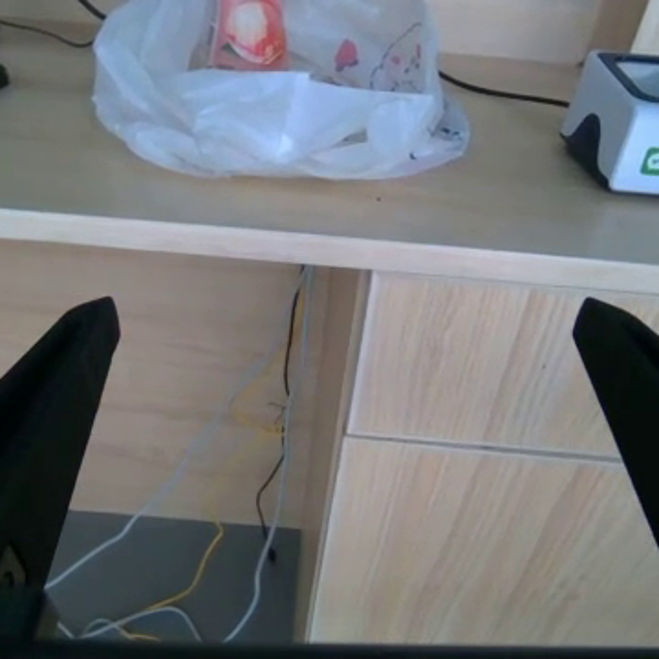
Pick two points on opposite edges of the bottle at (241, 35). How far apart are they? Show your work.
Physical size ≈ 5.3 cm
Endpoints: (215, 35), (286, 35)
Size in the image = 286 - 215 = 71 px
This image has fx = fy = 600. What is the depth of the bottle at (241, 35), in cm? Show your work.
Distance from the camera = focal length · physical size / size in the image = 600 · 5.3 / 71 = 44.8 cm
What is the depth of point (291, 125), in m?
0.282
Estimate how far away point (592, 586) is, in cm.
49.6
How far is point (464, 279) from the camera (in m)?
0.324
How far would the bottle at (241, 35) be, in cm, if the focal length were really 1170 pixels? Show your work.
Distance from the camera = focal length · physical size / size in the image = 1170 · 5.3 / 71 = 87.3 cm
